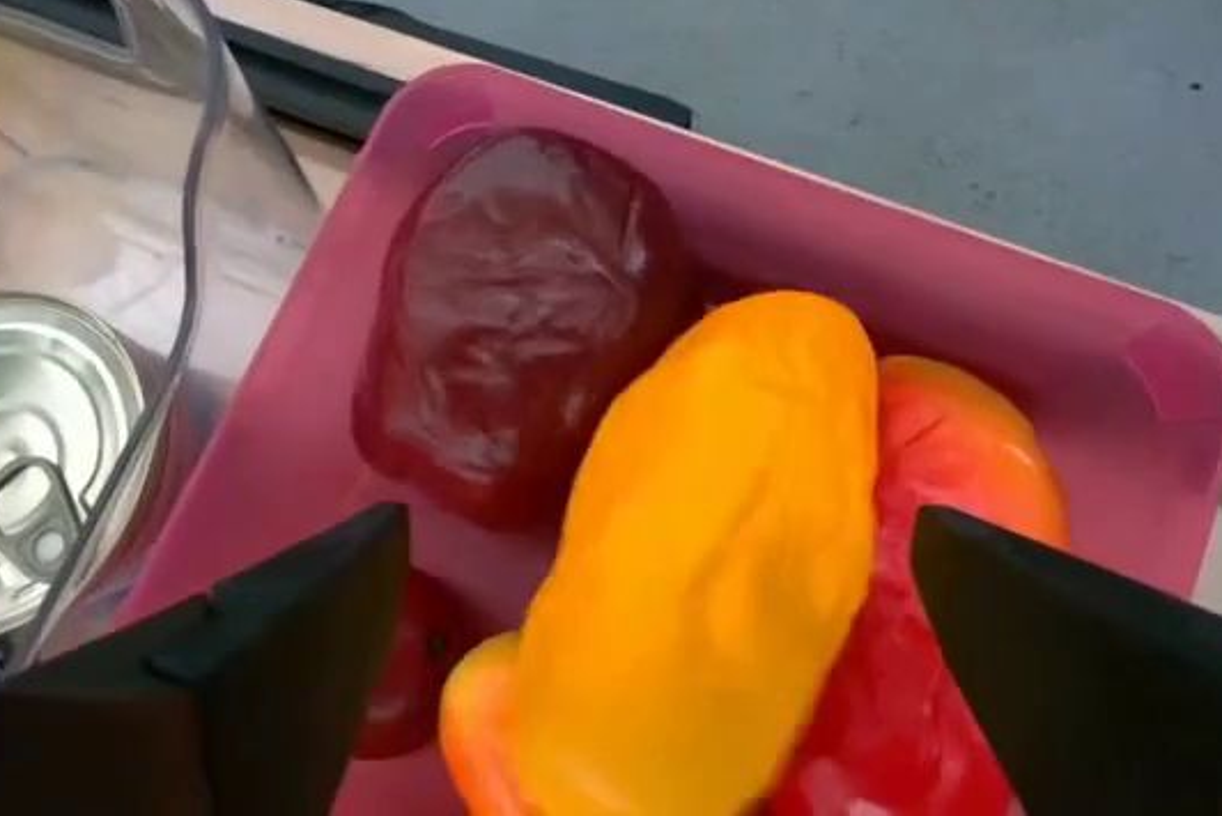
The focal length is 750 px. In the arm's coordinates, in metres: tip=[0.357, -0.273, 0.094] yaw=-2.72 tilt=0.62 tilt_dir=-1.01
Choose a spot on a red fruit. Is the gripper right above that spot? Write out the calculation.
Red fruit: pixel (901, 660)
Spot straight below the gripper: (664, 539)
Offset right in the image: about 0.046 m
Offset up in the image: about -0.020 m
Image right, in the arm's axes = (cos(yaw), sin(yaw)) = (cos(-2.72), sin(-2.72)) = (-0.912, -0.409)
Image up, in the arm's axes = (-sin(yaw), cos(yaw)) = (0.409, -0.912)
Move = offset right * image right + offset up * image up = 0.046 * (-0.912, -0.409) + (-0.020) * (0.409, -0.912) = (-0.050, -0.001) m
New position = tip + move = (0.357, -0.273) + (-0.050, -0.001) = (0.307, -0.274) m
Distance to move = sqrt((-0.050)^2 + (-0.001)^2) = 0.050 m
Lined up (within 0.02 m)? 0.050 >= 0.02, so no
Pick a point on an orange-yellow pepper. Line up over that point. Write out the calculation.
Orange-yellow pepper: pixel (720, 541)
Spot straight below the gripper: (664, 539)
Offset right in the image: about 0.009 m
Offset up in the image: about -0.001 m
Image right, in the arm's axes = (cos(yaw), sin(yaw)) = (cos(-2.72), sin(-2.72)) = (-0.912, -0.409)
Image up, in the arm's axes = (-sin(yaw), cos(yaw)) = (0.409, -0.912)
Move = offset right * image right + offset up * image up = 0.009 * (-0.912, -0.409) + (-0.001) * (0.409, -0.912) = (-0.009, -0.003) m
New position = tip + move = (0.357, -0.273) + (-0.009, -0.003) = (0.348, -0.276) m
Distance to move = sqrt((-0.009)^2 + (-0.003)^2) = 0.009 m
Lined up before moving (within 0.02 m)? 0.009 < 0.02, so yes
